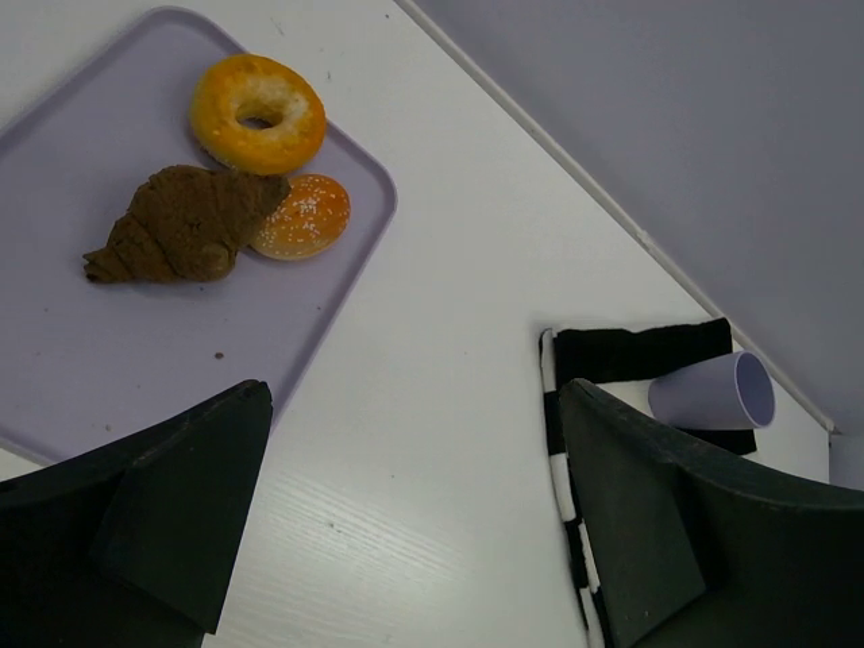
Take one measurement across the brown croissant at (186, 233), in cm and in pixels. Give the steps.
Real size ≈ 6.6 cm
Edges: (185, 166), (188, 279)
Apparent size = √((188 − 185)² + (279 − 166)²) = 113 px
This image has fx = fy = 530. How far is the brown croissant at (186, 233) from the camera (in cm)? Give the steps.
Distance = focal length × real size / apparent size = 530 × 6.6 / 113 = 31.0 cm
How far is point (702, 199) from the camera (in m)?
0.614
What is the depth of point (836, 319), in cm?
68.2
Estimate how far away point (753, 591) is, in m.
0.063
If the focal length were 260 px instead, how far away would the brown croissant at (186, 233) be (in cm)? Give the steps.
Distance = focal length × real size / apparent size = 260 × 6.6 / 113 = 15.2 cm
